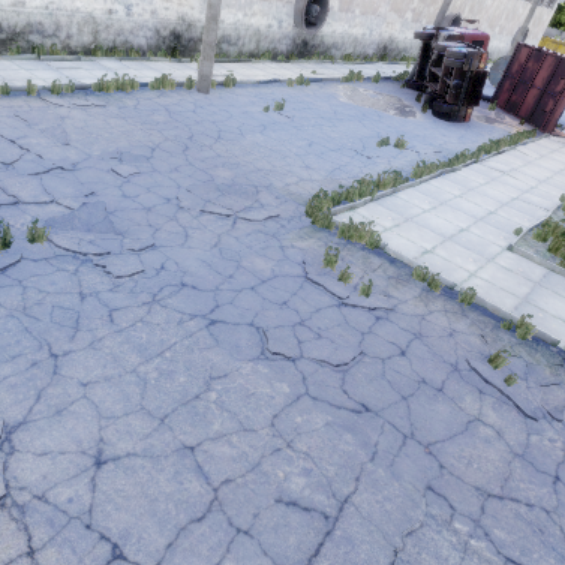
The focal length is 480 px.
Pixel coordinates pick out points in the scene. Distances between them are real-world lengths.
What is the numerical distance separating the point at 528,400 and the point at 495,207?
792cm

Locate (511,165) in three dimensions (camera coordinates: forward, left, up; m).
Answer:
(17.78, -8.04, 4.09)

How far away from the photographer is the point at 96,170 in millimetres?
9871

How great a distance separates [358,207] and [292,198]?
1599mm

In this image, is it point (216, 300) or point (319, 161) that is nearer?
point (216, 300)

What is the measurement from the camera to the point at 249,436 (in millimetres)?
5213

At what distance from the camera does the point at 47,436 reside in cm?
460

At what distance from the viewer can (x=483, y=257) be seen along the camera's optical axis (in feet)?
35.0

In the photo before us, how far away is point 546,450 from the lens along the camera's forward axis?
20.3 feet

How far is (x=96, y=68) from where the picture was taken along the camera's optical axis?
1647 cm

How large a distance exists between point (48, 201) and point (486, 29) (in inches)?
1857

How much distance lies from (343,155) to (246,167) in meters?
3.82

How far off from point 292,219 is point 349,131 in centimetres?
810

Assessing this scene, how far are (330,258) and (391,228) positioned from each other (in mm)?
2794

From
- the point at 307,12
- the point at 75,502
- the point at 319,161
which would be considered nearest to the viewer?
the point at 75,502

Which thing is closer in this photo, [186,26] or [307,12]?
[186,26]

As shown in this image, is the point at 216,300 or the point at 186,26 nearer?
the point at 216,300

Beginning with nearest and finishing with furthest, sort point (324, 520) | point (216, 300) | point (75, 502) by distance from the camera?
point (75, 502) → point (324, 520) → point (216, 300)

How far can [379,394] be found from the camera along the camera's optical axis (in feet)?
20.6

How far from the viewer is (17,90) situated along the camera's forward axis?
12690 millimetres

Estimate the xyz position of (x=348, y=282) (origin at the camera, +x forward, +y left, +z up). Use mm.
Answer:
(8438, -1114, -18)

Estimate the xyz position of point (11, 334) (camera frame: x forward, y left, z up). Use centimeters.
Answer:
(558, 330, -64)

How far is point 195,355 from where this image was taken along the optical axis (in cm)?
605
